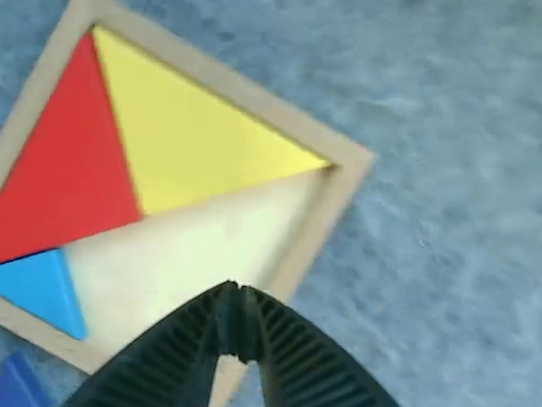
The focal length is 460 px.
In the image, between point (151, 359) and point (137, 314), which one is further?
point (137, 314)

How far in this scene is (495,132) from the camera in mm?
173

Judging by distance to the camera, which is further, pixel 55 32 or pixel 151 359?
pixel 55 32

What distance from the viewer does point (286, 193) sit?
17.1 cm

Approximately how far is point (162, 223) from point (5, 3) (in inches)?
3.92

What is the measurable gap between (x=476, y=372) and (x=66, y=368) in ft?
0.518

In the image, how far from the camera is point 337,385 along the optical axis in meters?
0.087

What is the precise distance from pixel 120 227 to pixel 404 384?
0.124 meters

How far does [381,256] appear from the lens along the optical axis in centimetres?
17.4

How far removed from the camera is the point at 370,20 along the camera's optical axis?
17.1 centimetres

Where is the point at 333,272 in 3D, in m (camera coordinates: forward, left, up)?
(0.174, -0.024, -0.026)

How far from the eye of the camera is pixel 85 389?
82mm

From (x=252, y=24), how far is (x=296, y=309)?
108mm

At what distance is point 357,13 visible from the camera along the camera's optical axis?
171mm

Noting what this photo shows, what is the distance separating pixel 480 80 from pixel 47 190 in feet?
0.534

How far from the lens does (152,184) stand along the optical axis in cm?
16.3

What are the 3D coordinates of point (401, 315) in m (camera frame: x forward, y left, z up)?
(0.175, -0.050, -0.043)

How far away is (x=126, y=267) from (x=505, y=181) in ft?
0.481

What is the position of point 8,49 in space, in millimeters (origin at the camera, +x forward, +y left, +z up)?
(170, 97, 57)

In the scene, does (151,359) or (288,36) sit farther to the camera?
(288,36)

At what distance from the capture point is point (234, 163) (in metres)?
0.163
